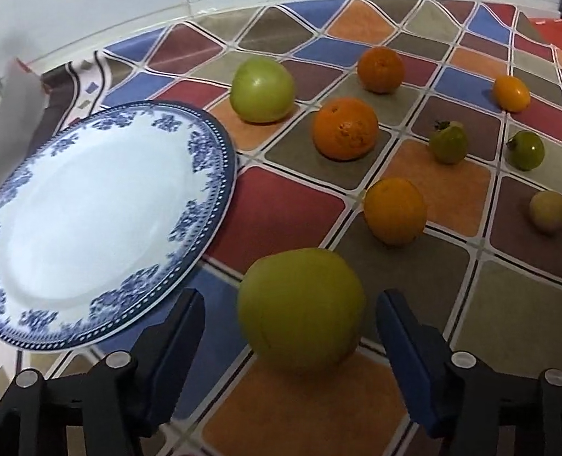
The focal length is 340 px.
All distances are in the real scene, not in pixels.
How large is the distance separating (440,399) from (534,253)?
0.144 metres

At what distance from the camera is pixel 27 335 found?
0.452 ft

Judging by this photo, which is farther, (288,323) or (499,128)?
(499,128)

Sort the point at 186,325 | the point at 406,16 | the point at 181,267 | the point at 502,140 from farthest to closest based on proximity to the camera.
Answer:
the point at 406,16, the point at 502,140, the point at 181,267, the point at 186,325

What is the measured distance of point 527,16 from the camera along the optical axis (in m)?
0.403

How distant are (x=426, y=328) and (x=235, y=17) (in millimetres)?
375

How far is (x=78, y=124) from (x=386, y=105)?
27.4cm

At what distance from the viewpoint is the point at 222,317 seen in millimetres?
155

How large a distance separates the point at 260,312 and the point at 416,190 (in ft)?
0.330

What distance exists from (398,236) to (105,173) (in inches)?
8.09

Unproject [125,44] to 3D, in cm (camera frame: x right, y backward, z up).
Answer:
(-18.1, -31.4, 20.7)

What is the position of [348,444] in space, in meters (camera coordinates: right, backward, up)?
(0.026, -0.113, -0.088)

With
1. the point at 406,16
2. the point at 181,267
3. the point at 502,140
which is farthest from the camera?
the point at 406,16

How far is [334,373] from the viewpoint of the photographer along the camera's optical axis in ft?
0.438

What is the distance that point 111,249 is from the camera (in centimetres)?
18.1

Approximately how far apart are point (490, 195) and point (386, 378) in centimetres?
13.4

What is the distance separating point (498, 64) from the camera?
302 millimetres

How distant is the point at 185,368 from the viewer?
0.092 meters

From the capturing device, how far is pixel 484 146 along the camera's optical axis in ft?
0.699

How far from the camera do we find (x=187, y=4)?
0.325m

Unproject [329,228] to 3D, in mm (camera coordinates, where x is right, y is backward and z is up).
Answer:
(26, -181, 0)

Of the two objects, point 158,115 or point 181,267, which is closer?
point 181,267

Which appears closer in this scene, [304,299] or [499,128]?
[304,299]
